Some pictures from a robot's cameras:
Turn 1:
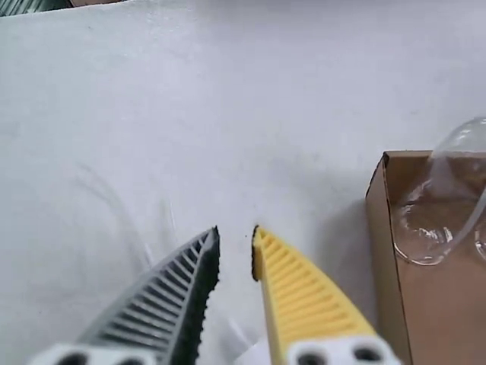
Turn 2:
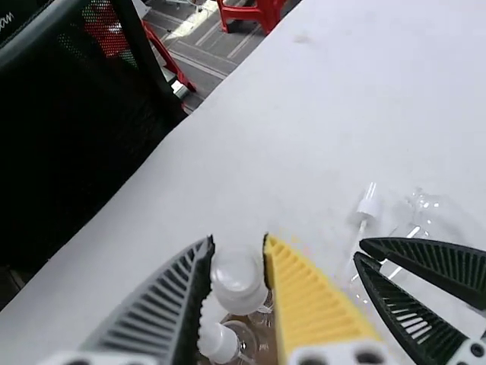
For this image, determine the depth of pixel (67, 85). 18.6 inches
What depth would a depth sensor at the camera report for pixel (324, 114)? 19.3 inches
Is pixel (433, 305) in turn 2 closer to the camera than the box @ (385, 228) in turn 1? No
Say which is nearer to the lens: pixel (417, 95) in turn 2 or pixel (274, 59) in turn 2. Pixel (417, 95) in turn 2
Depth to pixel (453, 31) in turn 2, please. 20.7 inches
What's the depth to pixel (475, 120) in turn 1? 10.9 inches
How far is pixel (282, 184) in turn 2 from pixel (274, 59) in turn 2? 9.9 inches
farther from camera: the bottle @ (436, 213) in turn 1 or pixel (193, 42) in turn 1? Pixel (193, 42) in turn 1
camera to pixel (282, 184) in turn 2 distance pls 17.3 inches
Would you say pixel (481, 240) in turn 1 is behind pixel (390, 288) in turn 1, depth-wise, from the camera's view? Yes
